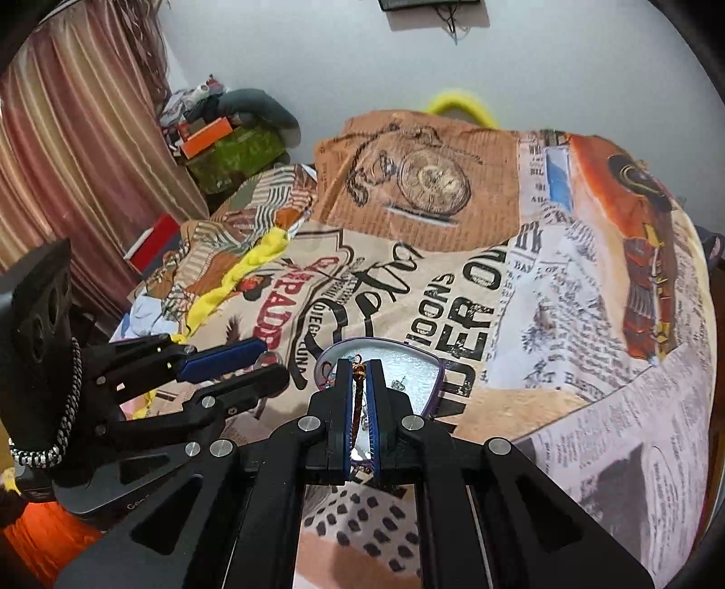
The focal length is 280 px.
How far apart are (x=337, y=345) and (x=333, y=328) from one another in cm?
4.1

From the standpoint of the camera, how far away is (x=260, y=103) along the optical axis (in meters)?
1.156

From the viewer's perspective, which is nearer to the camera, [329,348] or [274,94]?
[329,348]

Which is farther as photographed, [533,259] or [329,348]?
[533,259]

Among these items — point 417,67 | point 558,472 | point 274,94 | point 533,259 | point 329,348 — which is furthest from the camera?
point 274,94

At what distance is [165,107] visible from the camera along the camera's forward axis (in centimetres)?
124.4

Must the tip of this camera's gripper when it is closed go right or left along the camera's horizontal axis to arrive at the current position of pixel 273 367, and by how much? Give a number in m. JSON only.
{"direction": "left", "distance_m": 0.044}

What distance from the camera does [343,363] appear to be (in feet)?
0.373

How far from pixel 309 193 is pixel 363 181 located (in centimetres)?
49.1

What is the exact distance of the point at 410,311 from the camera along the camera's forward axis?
0.845 ft

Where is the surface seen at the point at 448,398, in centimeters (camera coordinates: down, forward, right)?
(7.9, 20.5, 7.6)

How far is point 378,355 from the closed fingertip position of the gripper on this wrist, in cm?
9.8

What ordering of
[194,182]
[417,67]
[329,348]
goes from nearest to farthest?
[329,348] < [417,67] < [194,182]

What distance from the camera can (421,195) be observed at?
1.419 ft

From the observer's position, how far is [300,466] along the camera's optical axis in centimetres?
6.4

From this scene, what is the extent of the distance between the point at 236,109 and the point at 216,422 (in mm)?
1554

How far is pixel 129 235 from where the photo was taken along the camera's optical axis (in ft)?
4.172

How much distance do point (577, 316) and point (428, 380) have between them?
160mm

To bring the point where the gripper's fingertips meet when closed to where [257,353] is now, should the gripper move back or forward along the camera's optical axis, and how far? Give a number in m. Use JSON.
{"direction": "forward", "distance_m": 0.036}

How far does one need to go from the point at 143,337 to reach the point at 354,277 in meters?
0.254

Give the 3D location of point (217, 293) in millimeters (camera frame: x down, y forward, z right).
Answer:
(-10, 435, -229)

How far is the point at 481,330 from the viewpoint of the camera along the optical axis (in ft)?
0.749

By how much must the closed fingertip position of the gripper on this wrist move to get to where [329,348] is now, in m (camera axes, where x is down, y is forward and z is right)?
(0.004, 0.101, -0.021)

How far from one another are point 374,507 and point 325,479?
116mm

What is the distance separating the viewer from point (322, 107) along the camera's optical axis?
1.234 metres

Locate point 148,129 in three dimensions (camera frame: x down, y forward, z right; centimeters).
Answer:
(-104.5, 112.7, -125.3)

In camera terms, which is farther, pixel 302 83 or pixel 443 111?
pixel 302 83
